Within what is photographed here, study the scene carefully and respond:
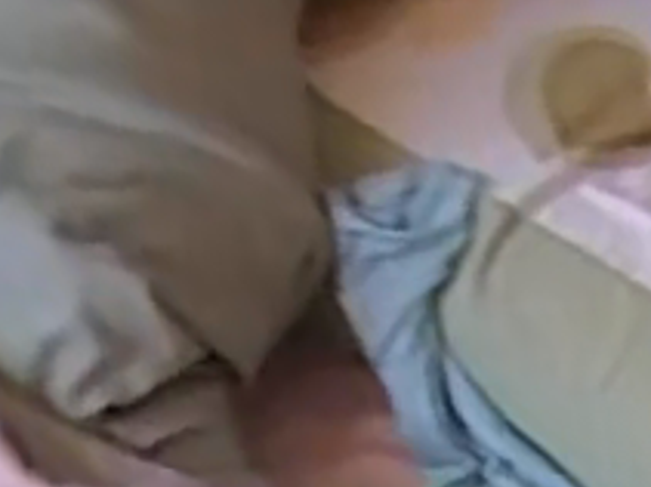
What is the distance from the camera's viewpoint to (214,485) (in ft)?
2.645

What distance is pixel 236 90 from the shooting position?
0.868 metres

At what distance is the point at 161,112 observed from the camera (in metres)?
0.813

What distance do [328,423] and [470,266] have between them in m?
0.122

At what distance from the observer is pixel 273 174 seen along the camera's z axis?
0.848 meters

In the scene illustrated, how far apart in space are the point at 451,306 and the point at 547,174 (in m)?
0.079

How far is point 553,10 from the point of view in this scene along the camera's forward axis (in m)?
0.916

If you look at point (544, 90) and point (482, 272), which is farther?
point (544, 90)

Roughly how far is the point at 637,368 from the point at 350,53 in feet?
0.846

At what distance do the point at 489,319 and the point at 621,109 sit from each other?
0.134 m

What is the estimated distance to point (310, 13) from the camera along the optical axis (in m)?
0.918

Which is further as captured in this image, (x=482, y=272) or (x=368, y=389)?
(x=368, y=389)

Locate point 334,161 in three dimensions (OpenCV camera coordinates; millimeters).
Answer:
(5, -41, 883)

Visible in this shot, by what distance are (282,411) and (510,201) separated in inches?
6.24

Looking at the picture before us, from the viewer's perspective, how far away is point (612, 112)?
0.853 m

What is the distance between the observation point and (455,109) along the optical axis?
90.1cm

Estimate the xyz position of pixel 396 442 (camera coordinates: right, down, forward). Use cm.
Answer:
(3.5, 9.9, 87.3)

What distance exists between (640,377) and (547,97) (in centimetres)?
20.7

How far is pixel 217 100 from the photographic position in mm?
855

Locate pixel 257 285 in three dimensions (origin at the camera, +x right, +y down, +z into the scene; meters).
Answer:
(-0.032, 0.020, 0.837)
